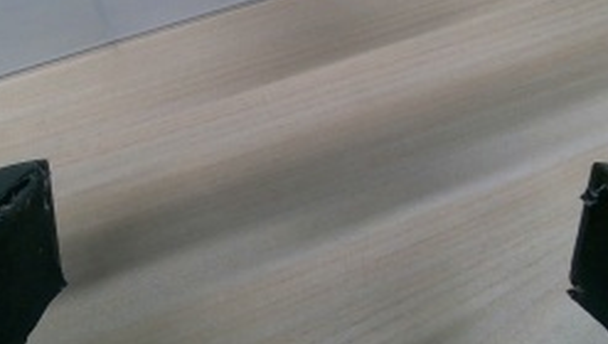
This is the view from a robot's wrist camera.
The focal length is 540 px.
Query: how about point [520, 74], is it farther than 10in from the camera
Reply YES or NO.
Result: NO
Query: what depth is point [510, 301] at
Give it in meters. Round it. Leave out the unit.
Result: 0.13
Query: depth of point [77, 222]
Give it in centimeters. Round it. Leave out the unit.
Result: 12
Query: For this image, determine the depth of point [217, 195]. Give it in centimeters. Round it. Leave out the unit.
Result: 13
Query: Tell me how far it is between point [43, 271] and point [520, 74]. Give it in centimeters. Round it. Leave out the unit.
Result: 13
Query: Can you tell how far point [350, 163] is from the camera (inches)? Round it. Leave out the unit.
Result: 5
